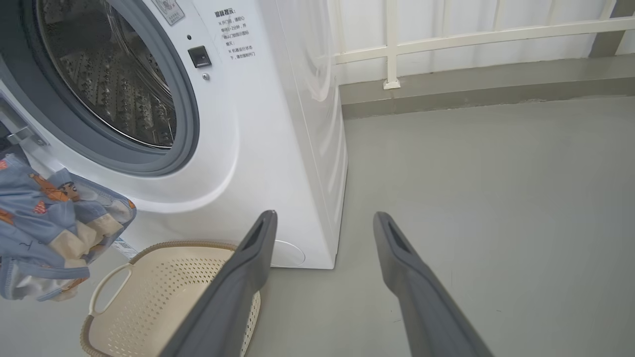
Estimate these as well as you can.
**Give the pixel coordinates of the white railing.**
(446, 39)

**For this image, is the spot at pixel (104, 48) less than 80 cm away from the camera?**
Yes.

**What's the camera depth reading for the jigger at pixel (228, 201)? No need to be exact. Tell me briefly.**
I can't see the jigger here.

